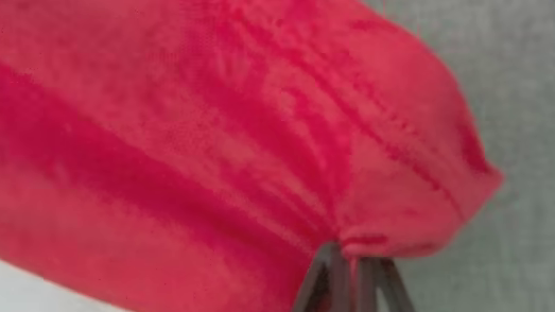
- Length of the straight line joining the spot at (527, 207) and the spot at (169, 210)? [inches] Answer in JSON.
- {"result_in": 3.2}
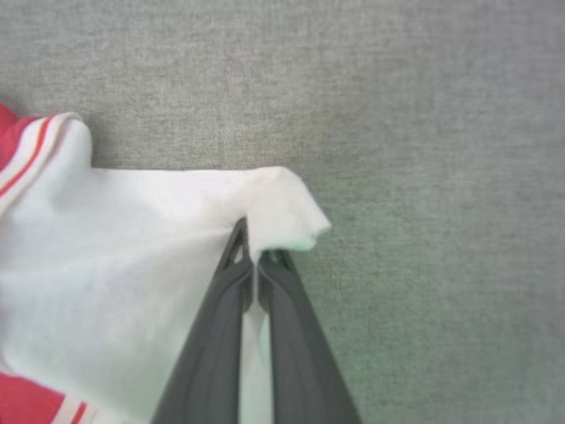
- Length of the straight line joining the spot at (142, 208) and the spot at (471, 124)? [inches] Answer in JSON.
- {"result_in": 4.6}
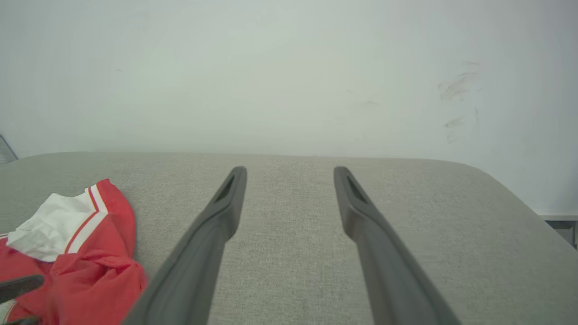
- Length of the straight line joining the spot at (529, 239) and the spot at (482, 101)? [inches] Answer in JSON.
- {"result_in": 15.0}
